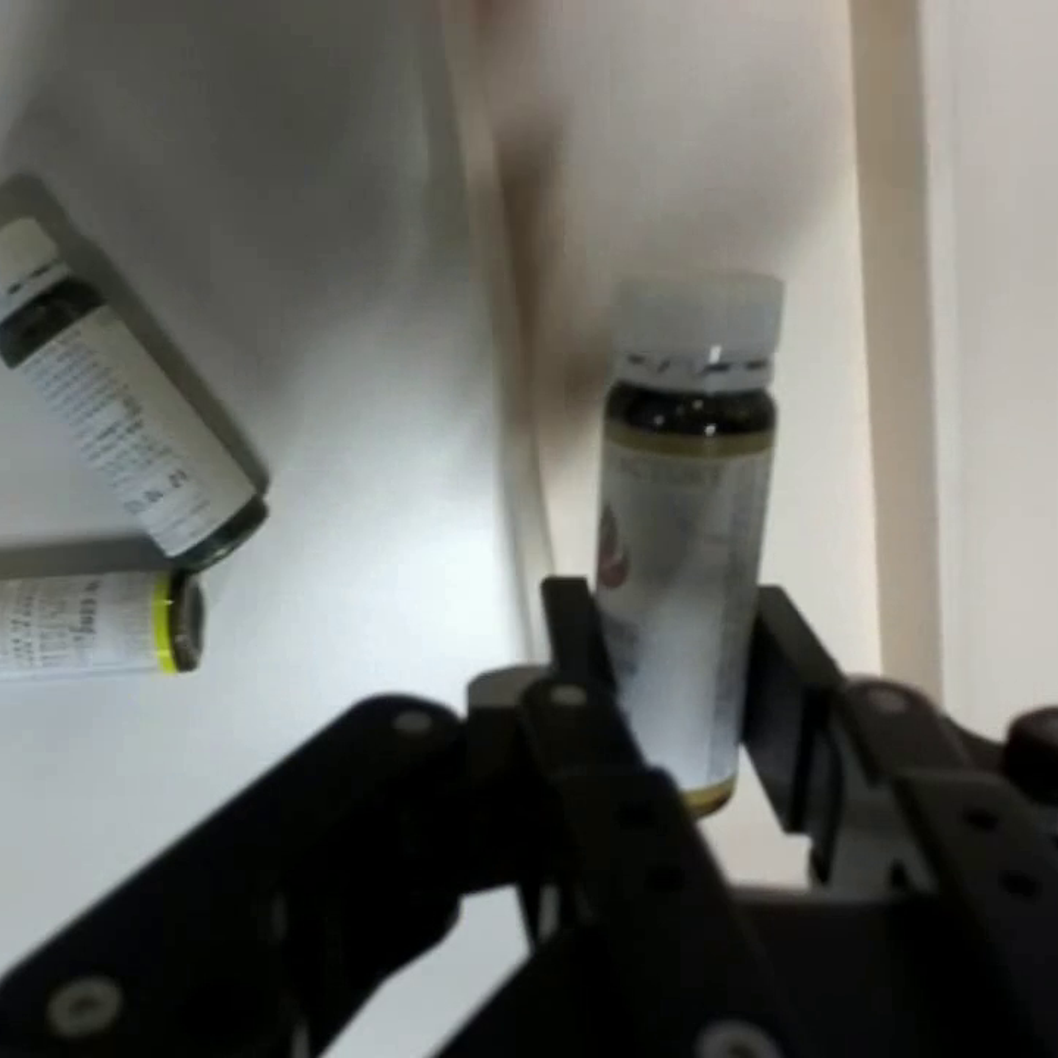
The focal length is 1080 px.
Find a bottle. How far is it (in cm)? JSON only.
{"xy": [686, 445], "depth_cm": 15.3}
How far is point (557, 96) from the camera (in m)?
0.228
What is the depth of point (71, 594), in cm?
23.4
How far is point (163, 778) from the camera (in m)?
0.268
